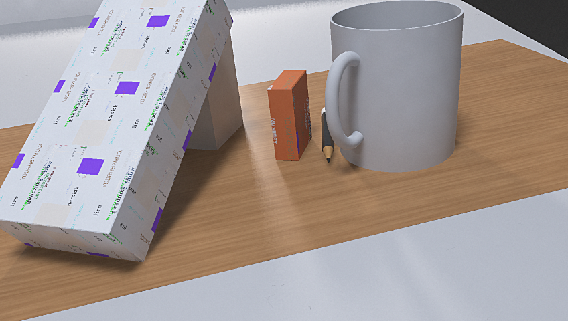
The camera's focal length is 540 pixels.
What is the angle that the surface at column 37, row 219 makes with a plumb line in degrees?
59
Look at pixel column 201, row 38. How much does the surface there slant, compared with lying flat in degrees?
90
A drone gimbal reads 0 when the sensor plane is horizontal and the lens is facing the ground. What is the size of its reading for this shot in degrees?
63
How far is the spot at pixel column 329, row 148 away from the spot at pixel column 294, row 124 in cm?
3.7
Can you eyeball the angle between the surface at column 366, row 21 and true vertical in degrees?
0
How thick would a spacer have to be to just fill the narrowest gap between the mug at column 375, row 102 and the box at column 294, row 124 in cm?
2.7
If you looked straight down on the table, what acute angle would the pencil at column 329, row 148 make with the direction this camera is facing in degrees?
6
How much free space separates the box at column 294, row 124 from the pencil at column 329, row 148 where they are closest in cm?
0.9
